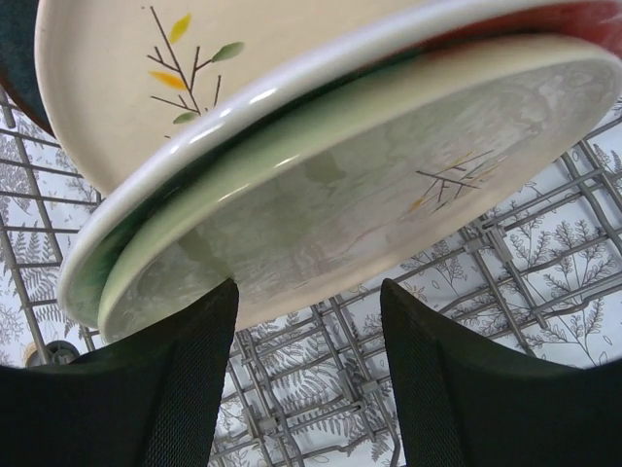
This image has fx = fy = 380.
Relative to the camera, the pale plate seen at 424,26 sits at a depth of 7.3 centimetres.
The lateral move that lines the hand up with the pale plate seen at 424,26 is 2.3 centimetres to the right.
